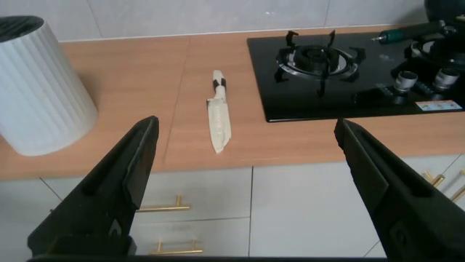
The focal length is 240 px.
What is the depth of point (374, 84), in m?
0.585
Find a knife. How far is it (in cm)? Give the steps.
Position in the image: (216, 105)
Opposite edges: (207, 112), (227, 110)
Size in the image = √((227 − 207)² + (112 − 110)²) = 20 px
Real size ≈ 4.1 cm
Depth = focal length × real size ÷ size in the image = 240 × 4.1 ÷ 20 = 49.2 cm
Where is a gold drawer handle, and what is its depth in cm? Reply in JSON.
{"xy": [439, 175], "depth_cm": 49.2}
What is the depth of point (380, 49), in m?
0.715
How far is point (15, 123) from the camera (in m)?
0.372
